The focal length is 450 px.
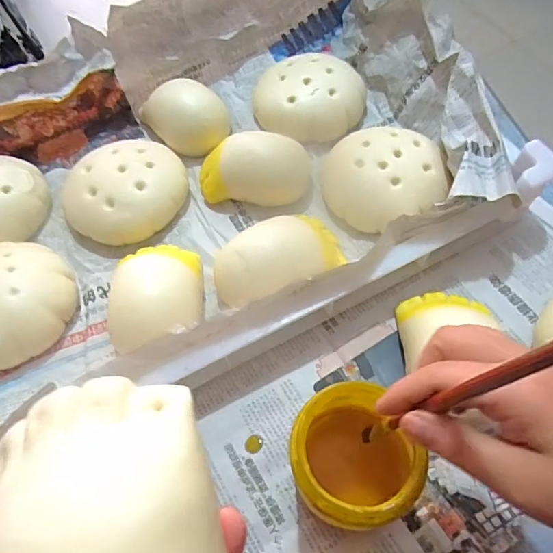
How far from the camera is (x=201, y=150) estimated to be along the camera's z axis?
0.503m

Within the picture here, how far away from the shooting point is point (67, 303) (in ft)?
1.349

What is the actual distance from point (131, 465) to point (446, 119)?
1.393 feet

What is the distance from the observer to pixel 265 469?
357 millimetres

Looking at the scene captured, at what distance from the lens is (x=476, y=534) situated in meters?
0.323

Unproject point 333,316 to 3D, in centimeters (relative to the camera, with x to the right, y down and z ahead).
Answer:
(5.3, 3.7, 41.8)

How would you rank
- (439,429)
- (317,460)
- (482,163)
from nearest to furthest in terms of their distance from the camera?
1. (439,429)
2. (317,460)
3. (482,163)

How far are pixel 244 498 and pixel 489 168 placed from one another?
1.120 feet

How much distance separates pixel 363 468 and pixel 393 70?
421 millimetres

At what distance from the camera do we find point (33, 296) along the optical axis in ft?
1.288

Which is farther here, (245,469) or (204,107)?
(204,107)

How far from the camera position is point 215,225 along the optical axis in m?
0.469

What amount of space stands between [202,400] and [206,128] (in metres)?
0.287

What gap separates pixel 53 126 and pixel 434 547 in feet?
1.858

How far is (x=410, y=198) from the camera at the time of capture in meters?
0.430

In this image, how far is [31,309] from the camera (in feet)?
1.281

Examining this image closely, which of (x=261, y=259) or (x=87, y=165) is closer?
(x=261, y=259)

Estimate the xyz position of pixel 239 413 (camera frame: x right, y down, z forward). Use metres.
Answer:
(-0.031, 0.114, 0.379)

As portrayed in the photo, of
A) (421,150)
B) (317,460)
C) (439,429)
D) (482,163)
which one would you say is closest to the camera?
(439,429)

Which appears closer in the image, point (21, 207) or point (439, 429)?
point (439, 429)

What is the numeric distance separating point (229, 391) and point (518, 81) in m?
1.196

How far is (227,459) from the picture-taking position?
1.182ft

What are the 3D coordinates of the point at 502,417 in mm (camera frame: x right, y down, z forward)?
(99, 62, 200)
